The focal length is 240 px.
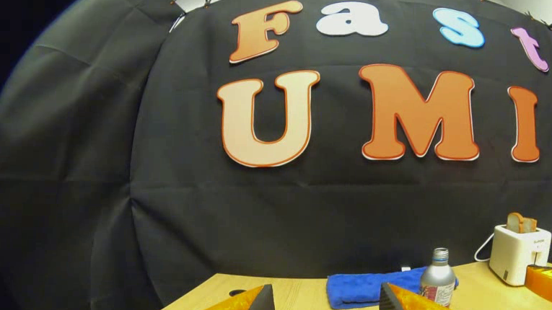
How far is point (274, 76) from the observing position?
0.693 m

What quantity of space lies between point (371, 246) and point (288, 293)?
0.284 meters

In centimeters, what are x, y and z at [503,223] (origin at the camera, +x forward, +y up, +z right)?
(42.1, -20.9, 69.4)

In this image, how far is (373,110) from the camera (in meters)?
0.597

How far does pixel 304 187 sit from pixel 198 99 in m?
0.485

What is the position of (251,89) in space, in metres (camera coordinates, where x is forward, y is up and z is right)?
(0.705, 0.235, -0.084)

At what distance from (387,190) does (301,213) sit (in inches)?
10.00

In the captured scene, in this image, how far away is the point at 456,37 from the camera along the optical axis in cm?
54.9

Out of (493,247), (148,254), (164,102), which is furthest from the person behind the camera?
(164,102)

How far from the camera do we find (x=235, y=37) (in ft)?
2.468

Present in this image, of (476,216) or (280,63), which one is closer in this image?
(476,216)

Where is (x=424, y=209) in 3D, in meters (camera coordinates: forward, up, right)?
(0.531, -0.164, 0.414)

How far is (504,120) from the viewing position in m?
0.448

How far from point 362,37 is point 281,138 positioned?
47.7cm

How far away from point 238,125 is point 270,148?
0.441 feet

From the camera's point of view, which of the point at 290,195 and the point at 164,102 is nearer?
the point at 290,195

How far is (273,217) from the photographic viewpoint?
641mm

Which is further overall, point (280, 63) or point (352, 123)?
point (280, 63)

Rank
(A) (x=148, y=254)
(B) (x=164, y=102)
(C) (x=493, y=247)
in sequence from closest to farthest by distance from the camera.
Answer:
(C) (x=493, y=247) → (A) (x=148, y=254) → (B) (x=164, y=102)

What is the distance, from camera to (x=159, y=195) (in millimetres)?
694

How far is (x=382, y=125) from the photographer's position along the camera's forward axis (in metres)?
0.580

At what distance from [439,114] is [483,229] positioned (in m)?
0.428

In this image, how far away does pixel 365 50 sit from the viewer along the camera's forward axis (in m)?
0.637
